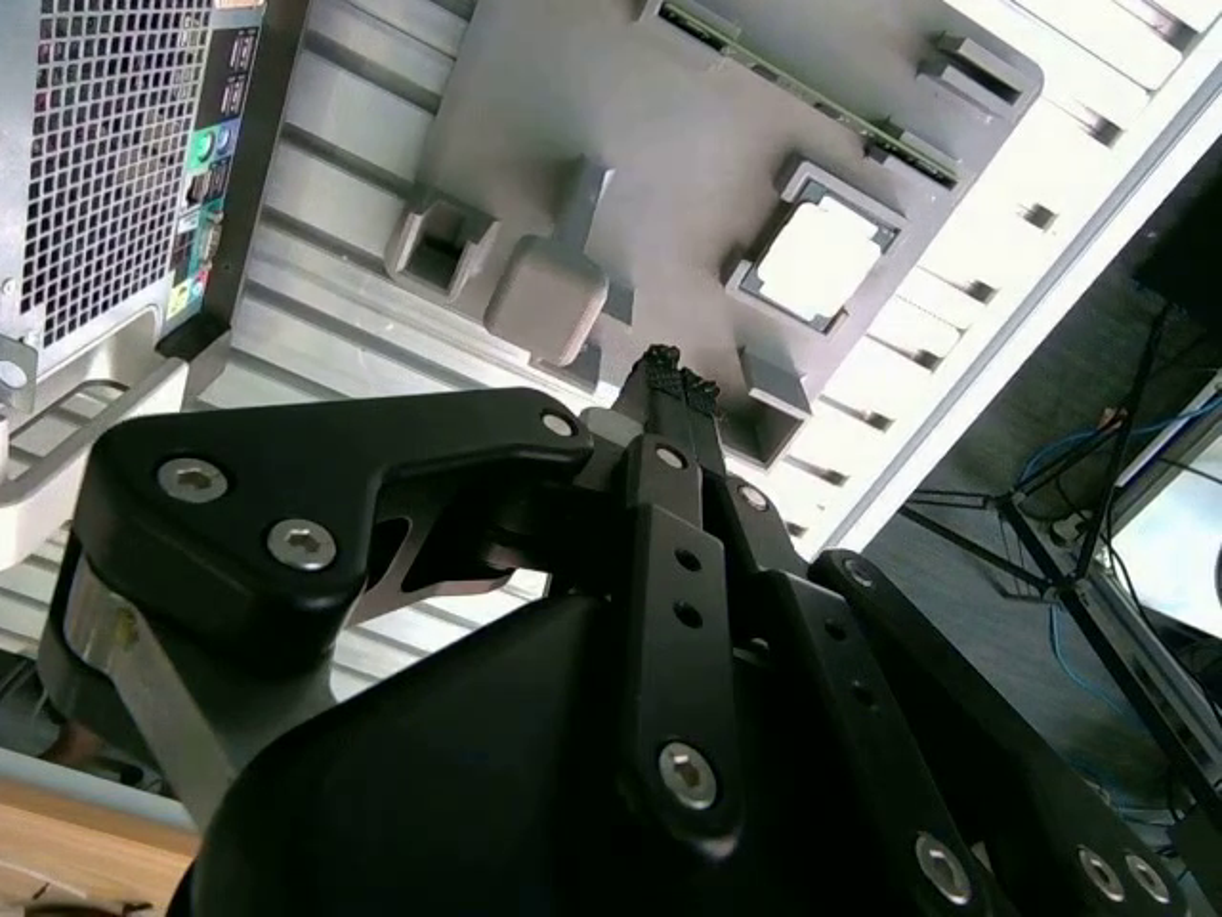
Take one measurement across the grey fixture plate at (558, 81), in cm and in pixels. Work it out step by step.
True size ≈ 21.7 cm
Opposite edges: (464, 46), (917, 259)
Size in pixels = sqrt((917 - 464)^2 + (259 - 46)^2) = 501 px
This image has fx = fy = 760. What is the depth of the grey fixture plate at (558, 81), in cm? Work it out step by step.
Distance from the camera = focal length * true size / size in pixels = 760 * 21.7 / 501 = 32.9 cm
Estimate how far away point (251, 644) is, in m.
0.070
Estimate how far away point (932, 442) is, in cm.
40.2
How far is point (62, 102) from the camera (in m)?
0.203
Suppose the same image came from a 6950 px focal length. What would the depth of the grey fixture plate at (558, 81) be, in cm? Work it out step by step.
Distance from the camera = focal length * true size / size in pixels = 6950 * 21.7 / 501 = 301.0 cm
